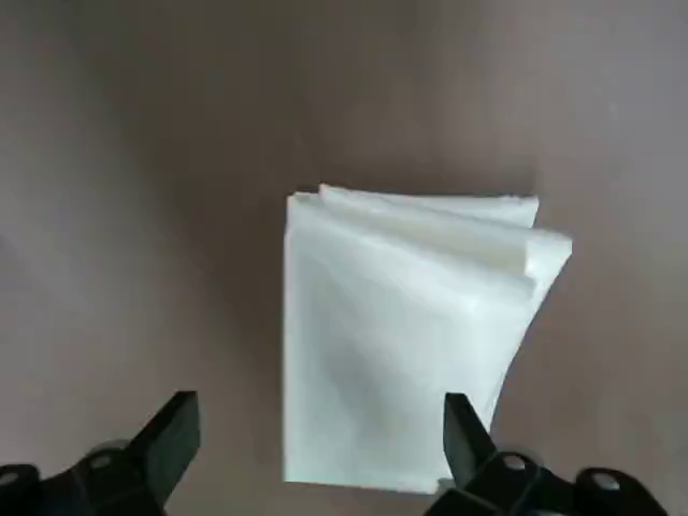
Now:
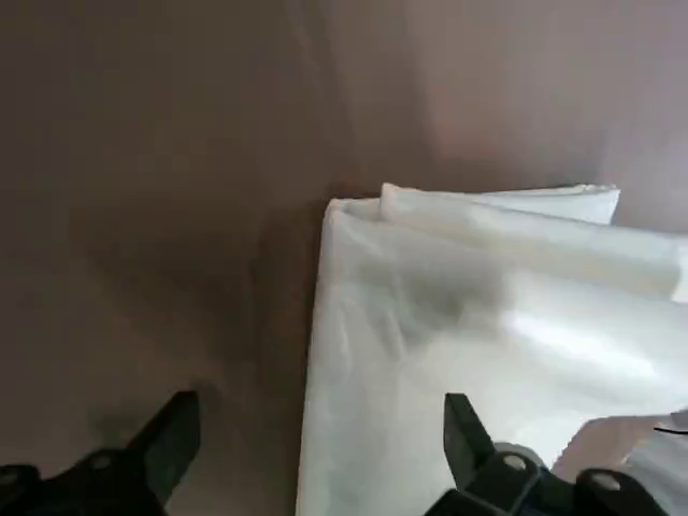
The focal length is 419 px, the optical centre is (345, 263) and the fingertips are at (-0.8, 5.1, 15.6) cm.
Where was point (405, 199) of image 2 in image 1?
[334, 195]
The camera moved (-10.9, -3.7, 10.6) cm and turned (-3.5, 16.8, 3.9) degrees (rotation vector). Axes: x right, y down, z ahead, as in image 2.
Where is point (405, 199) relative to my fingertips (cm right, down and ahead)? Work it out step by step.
Same point in image 1: (334, 195)
Lens distortion: small
Corrected for the turn = (334, 195) rotated by (3.5, -16.8, -3.9) degrees = (200, 169)
Shift in x = 200 - 405 = -205 px
Pixels from centre = 200 - 345 = -145 px
Depth = (focal length * move right - pixels from centre * move ahead) / shift = (419 * (-10.9) - (-145) * 10.6) / (-205) = (-4567.1 - (-1537)) / (-205) = -3030.1 / (-205) = 14.8 cm
Right of the camera = (x - centre x) * depth / focal length = (405 - 345) * 14.8 / 419 = 2.1 cm
Down from the camera = (y - centre y) * depth / focal length = (199 - 263) * 14.8 / 419 = -2.3 cm
Offset = (right, down, depth) - fingertips = (2.1, -2.3, 14.8) - (-0.8, 5.1, 15.6) = (2.9, -7.4, -0.8) cm
Between the fingers? no
